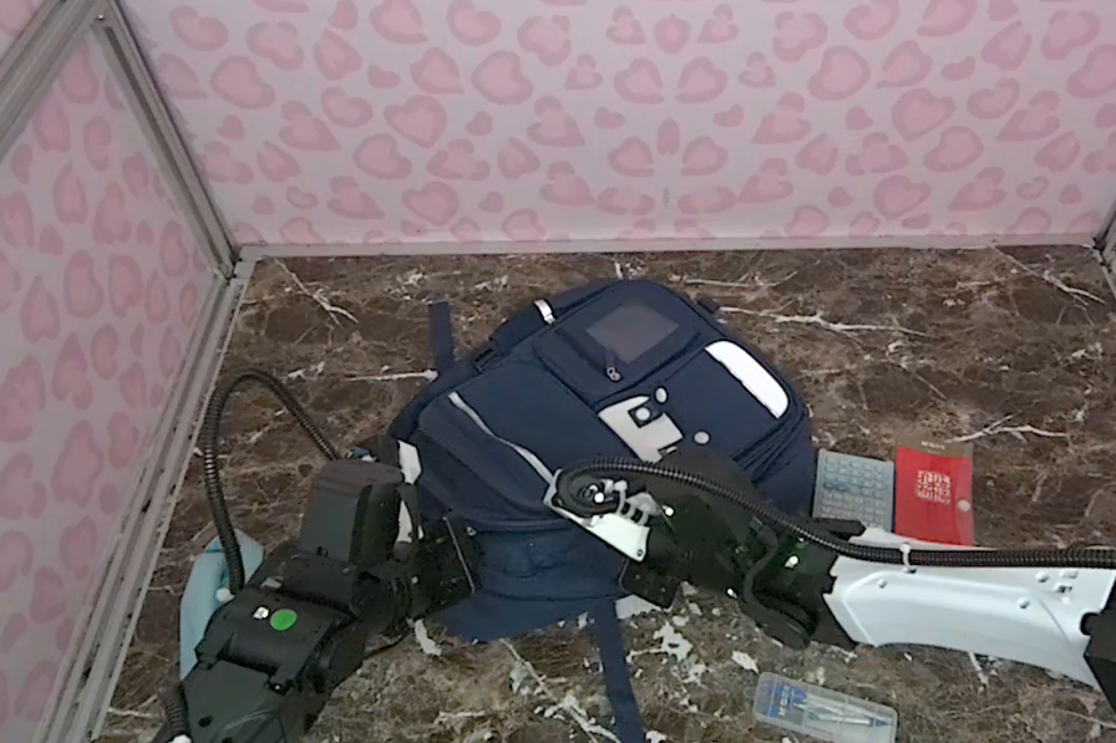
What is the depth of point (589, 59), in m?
1.062
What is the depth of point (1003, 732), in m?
0.840
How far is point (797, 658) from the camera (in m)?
0.887
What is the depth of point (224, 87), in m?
1.080
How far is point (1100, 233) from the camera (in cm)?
125.3
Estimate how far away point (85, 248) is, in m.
0.985
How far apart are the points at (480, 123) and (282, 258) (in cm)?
34.0
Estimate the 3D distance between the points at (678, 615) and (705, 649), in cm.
4.3
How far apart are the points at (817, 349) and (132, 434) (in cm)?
80.7
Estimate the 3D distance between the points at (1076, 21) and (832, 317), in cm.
42.3
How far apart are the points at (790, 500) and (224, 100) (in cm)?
79.1
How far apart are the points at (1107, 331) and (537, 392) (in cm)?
70.2
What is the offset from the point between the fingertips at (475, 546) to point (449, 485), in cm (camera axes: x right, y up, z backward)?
-3.4, 4.4, -5.8
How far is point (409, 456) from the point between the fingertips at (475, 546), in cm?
10.8
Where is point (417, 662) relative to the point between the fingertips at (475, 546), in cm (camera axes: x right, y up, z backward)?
-6.5, -12.6, -6.5
